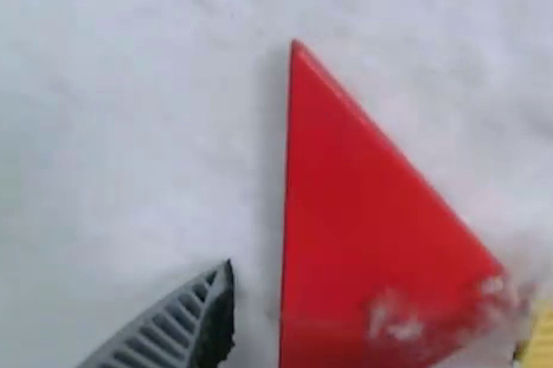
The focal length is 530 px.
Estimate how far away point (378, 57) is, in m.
0.098
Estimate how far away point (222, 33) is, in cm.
10.0
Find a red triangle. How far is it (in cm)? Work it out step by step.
Pixel: (375, 241)
Opposite edges: (284, 248), (491, 256)
Apparent span = sqrt((491 - 284)**2 + (256 - 248)**2) = 207 px
True span ~ 4.0 cm
Depth = focal length * true span / apparent span = 530 * 4.0 / 207 = 10.2 cm
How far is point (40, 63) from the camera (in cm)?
10.7
